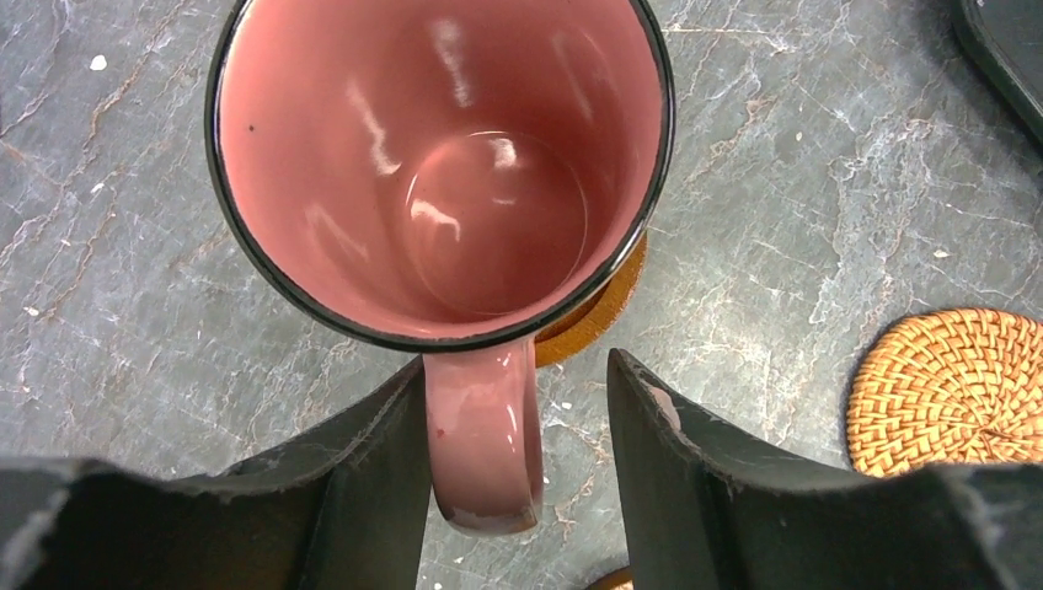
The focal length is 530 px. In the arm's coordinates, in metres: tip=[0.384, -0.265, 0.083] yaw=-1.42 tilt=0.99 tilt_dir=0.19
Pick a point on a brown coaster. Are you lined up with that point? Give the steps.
Brown coaster: at (566, 337)
Going straight down, the gripper lands at: (522, 362)
Offset right in the image ≈ 0.012 m
Offset up in the image ≈ 0.008 m
Image right, in the arm's axes = (cos(yaw), sin(yaw)) = (cos(-1.42), sin(-1.42)) = (0.150, -0.989)
Image up, in the arm's axes = (-sin(yaw), cos(yaw)) = (0.989, 0.150)
Move = offset right * image right + offset up * image up = 0.012 * (0.150, -0.989) + 0.008 * (0.989, 0.150) = (0.010, -0.011) m
Target = tip + move = (0.384, -0.265) + (0.010, -0.011) = (0.394, -0.276) m
Distance to move = sqrt(0.010^2 + (-0.011)^2) = 0.015 m
Lined up (within 0.02 m)? 0.015 < 0.02, so yes
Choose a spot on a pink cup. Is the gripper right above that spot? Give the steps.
Pink cup: at (439, 132)
Going straight down, the gripper lands at: (522, 362)
Offset right in the image ≈ -0.023 m
Offset up in the image ≈ 0.065 m
Image right, in the arm's axes = (cos(yaw), sin(yaw)) = (cos(-1.42), sin(-1.42)) = (0.150, -0.989)
Image up, in the arm's axes = (-sin(yaw), cos(yaw)) = (0.989, 0.150)
Move = offset right * image right + offset up * image up = -0.023 * (0.150, -0.989) + 0.065 * (0.989, 0.150) = (0.061, 0.032) m
Target = tip + move = (0.384, -0.265) + (0.061, 0.032) = (0.445, -0.233) m
Distance to move = sqrt(0.061^2 + 0.032^2) = 0.069 m
Lined up (within 0.02 m)? 0.069 >= 0.02, so no
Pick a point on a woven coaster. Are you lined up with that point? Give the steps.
Woven coaster: at (946, 396)
Going straight down, the gripper lands at: (522, 362)
Offset right in the image ≈ 0.161 m
Offset up in the image ≈ -0.016 m
Image right, in the arm's axes = (cos(yaw), sin(yaw)) = (cos(-1.42), sin(-1.42)) = (0.150, -0.989)
Image up, in the arm's axes = (-sin(yaw), cos(yaw)) = (0.989, 0.150)
Move = offset right * image right + offset up * image up = 0.161 * (0.150, -0.989) + (-0.016) * (0.989, 0.150) = (0.008, -0.162) m
Target = tip + move = (0.384, -0.265) + (0.008, -0.162) = (0.392, -0.427) m
Distance to move = sqrt(0.008^2 + (-0.162)^2) = 0.162 m
Lined up (within 0.02 m)? 0.162 >= 0.02, so no
